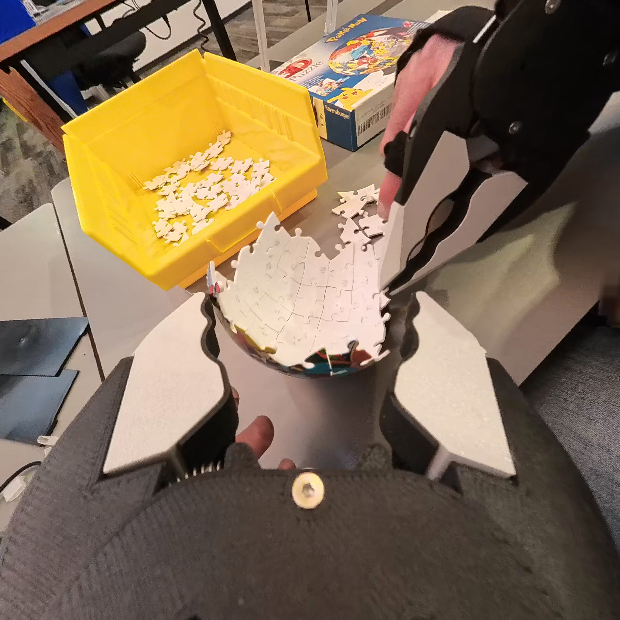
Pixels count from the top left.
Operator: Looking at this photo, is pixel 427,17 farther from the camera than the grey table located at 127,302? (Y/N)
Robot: Y
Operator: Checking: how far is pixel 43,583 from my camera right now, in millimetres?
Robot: 42 millimetres
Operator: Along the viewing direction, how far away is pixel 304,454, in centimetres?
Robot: 18.1 centimetres
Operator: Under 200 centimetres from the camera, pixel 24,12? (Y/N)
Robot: Y
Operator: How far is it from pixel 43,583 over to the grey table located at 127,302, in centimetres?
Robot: 31.4 centimetres
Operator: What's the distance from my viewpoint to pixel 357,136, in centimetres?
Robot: 31.6 centimetres
